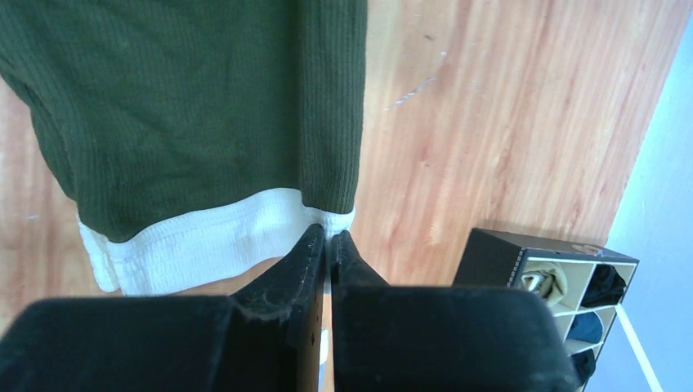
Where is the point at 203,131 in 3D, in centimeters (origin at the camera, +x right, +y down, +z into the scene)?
(-5.9, -2.6, 14.6)

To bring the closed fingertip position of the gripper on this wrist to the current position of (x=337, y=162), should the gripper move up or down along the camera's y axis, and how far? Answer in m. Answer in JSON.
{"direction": "up", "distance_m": 0.031}

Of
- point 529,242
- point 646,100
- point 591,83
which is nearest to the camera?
point 529,242

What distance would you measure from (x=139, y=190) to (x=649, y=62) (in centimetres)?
55.1

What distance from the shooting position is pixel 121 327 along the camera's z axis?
32 millimetres

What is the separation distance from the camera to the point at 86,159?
12.3cm

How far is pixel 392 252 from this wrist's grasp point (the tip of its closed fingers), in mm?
104

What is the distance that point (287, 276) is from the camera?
0.093 metres

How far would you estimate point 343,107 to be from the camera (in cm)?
13.8

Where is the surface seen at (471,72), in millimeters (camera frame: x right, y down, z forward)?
(87, -83, 237)

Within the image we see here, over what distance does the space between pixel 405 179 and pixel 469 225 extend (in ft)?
0.311

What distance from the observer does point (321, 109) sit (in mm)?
137

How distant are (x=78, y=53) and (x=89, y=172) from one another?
0.040m

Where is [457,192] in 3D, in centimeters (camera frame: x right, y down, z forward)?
(8.7, -0.1, 26.6)

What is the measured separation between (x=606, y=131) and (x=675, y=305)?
0.259 m

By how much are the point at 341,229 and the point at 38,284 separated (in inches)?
4.55

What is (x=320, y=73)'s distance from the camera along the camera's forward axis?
0.438 feet

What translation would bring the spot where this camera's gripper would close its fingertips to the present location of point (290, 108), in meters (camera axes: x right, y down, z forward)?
(-0.017, -0.056, 0.007)

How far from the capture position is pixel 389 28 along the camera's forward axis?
18.8 centimetres

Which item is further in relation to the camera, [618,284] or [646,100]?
[646,100]

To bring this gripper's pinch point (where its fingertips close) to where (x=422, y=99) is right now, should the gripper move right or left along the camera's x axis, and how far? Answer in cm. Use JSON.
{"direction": "right", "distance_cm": 5.5}

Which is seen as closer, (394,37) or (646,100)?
(394,37)

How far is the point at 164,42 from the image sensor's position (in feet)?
0.420

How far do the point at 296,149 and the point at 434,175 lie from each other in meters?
0.119

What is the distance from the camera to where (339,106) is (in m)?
0.138

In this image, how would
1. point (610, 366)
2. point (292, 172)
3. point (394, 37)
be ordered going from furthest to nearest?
1. point (610, 366)
2. point (394, 37)
3. point (292, 172)
